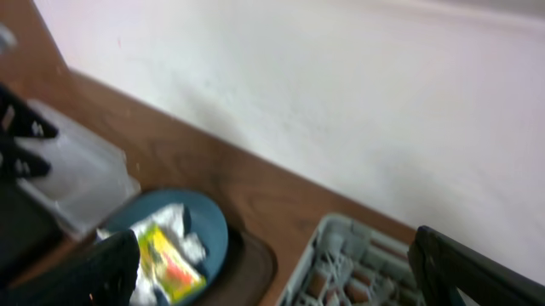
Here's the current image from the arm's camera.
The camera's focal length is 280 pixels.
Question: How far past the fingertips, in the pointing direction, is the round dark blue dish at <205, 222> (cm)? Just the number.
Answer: 32

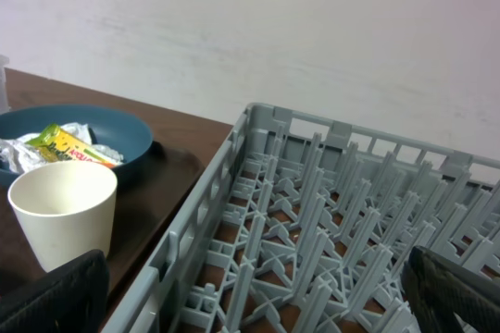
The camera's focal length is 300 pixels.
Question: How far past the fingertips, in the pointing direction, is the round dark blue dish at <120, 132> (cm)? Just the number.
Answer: 37

